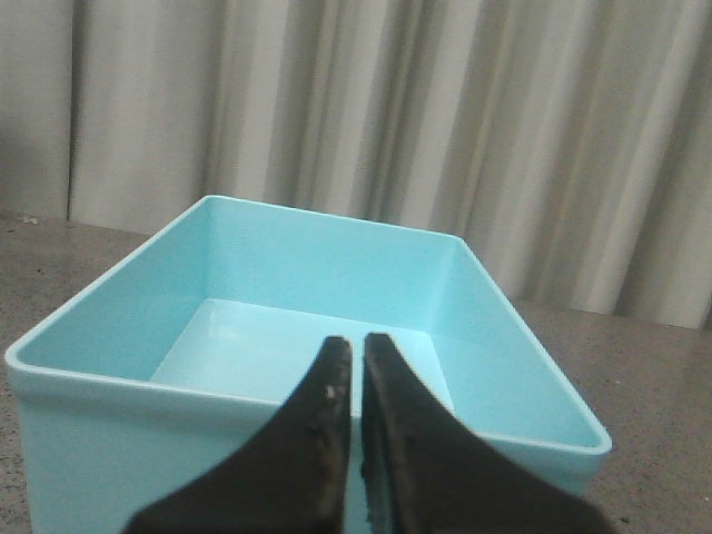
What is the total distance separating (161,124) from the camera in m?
0.629

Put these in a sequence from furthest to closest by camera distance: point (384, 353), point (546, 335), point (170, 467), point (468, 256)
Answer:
1. point (546, 335)
2. point (468, 256)
3. point (170, 467)
4. point (384, 353)

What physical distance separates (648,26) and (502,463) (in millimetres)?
704

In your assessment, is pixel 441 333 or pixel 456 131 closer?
pixel 441 333

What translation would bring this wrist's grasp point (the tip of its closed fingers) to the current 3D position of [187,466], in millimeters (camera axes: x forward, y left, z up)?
(99, 66, -53)

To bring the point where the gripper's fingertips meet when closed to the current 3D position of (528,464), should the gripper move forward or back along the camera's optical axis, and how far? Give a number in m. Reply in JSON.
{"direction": "forward", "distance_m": 0.098}

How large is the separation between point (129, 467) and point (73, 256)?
0.411m

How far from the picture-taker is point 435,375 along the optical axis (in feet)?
1.487

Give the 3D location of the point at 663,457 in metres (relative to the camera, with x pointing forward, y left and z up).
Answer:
(0.414, -0.230, -0.159)

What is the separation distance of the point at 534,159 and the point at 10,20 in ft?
1.998

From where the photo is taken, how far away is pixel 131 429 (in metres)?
0.209

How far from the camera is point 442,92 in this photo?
2.105 ft

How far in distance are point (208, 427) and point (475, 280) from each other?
263 millimetres

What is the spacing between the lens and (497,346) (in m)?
0.351

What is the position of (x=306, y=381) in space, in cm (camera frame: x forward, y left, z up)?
(8.9, 0.8, -2.2)

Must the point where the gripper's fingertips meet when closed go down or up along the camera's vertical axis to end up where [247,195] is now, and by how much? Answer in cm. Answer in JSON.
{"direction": "up", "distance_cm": 9.2}

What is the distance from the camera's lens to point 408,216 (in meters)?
0.685

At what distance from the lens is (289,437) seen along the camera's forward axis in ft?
0.234

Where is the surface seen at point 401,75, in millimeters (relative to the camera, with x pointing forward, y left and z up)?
(652, -52, 201)

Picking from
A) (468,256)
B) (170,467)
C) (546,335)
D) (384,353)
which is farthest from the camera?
(546,335)

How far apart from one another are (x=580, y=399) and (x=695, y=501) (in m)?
0.202

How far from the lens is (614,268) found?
0.696 meters

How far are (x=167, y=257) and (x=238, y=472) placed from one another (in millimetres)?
347

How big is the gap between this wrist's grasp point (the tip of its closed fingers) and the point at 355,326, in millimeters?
402

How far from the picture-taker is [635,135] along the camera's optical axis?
661mm

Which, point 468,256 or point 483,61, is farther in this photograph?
point 483,61

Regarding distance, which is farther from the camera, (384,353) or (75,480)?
(75,480)
